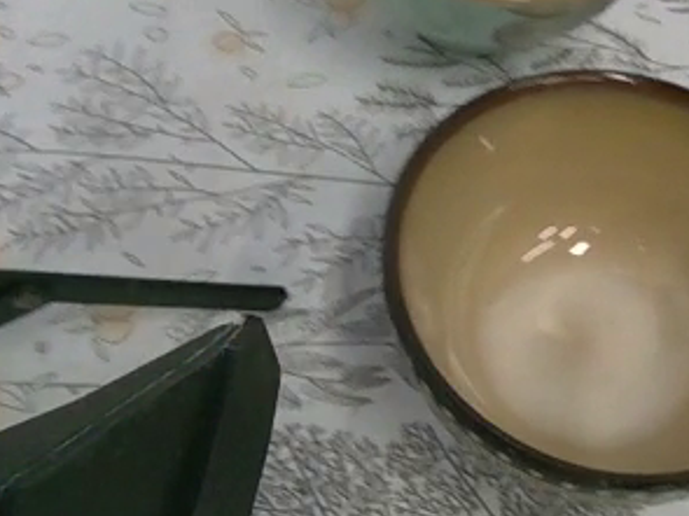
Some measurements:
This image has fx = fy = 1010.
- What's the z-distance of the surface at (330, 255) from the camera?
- 11.7 in
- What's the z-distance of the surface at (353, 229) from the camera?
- 11.8 in
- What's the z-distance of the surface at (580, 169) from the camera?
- 10.4 in
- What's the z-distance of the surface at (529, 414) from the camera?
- 10.3 in
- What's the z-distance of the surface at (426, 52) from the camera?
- 13.2 in
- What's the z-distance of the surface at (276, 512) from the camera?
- 10.2 in
